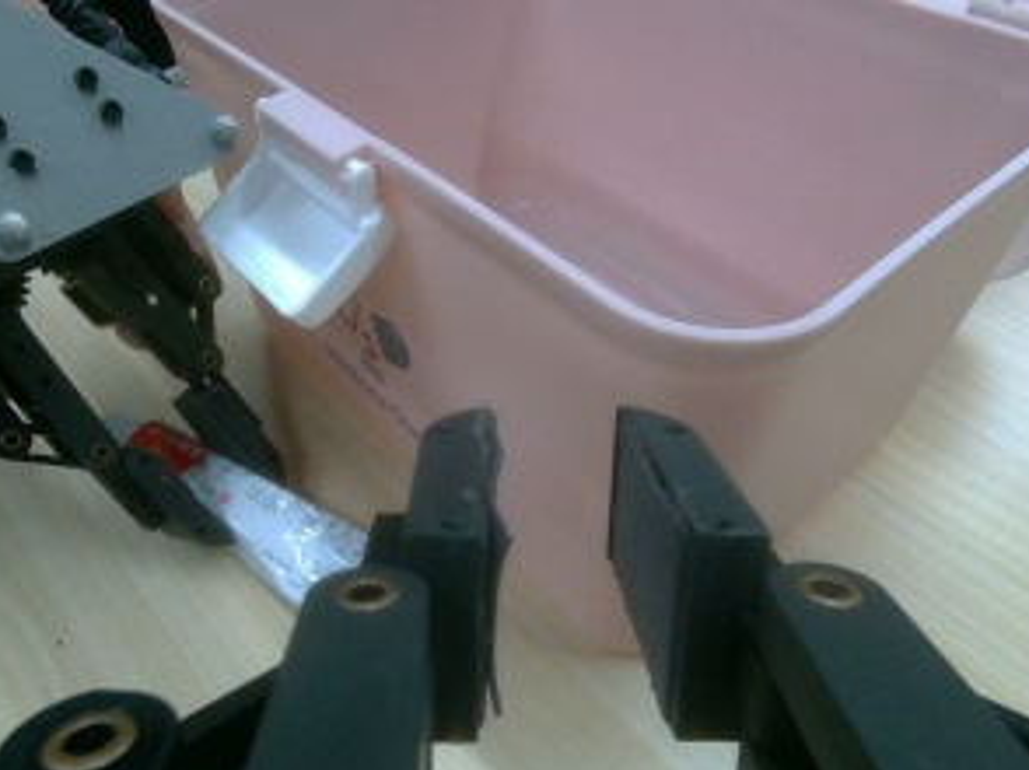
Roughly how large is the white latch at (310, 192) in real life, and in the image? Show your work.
Real size ≈ 4.1 cm
Endpoints: (249, 278), (355, 130)
Apparent size = √((355 − 249)² + (278 − 130)²) = 182 px
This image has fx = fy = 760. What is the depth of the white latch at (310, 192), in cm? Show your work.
Depth = focal length × real size / apparent size = 760 × 4.1 / 182 = 17.1 cm
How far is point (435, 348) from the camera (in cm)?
18.4
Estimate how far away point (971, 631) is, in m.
0.222
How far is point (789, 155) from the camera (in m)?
0.256
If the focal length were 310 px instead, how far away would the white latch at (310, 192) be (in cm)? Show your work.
Depth = focal length × real size / apparent size = 310 × 4.1 / 182 = 7.0 cm
